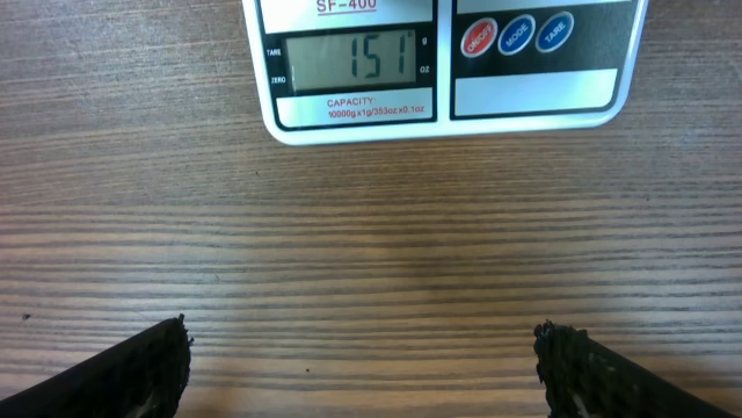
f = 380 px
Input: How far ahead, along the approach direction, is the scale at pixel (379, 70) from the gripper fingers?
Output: 4 inches
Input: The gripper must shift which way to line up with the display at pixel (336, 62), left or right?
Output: Left
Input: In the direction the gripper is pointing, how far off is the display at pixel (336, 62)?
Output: 4 inches
